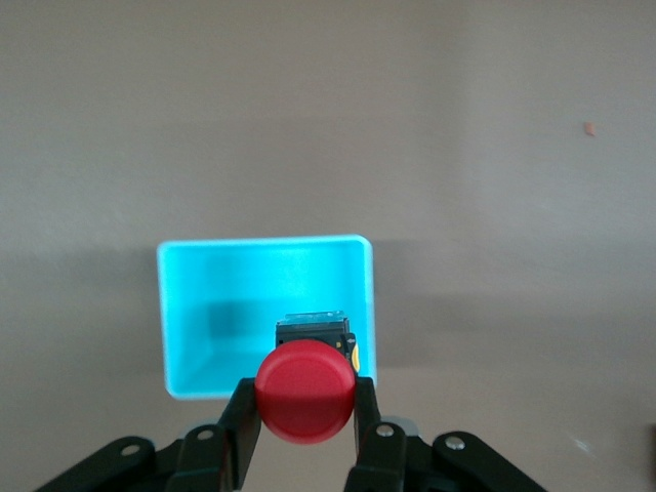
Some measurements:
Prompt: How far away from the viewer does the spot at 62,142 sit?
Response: 339 mm

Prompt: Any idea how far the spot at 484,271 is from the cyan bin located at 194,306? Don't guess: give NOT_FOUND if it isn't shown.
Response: 248 mm

